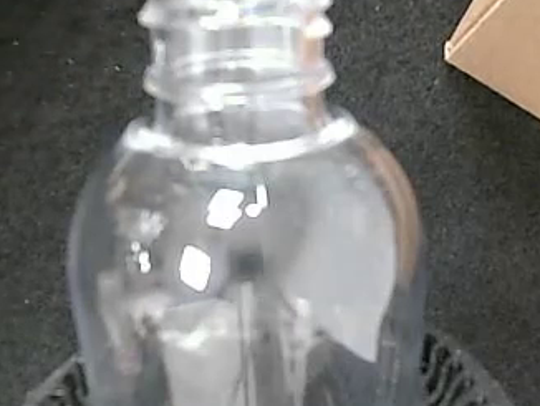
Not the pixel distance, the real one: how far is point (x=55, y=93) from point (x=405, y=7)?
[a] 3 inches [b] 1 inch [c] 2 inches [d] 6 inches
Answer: [a] 3 inches
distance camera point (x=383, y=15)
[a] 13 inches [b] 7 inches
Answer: [b] 7 inches
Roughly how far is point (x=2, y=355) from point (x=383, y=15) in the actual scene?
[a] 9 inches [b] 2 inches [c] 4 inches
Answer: [c] 4 inches
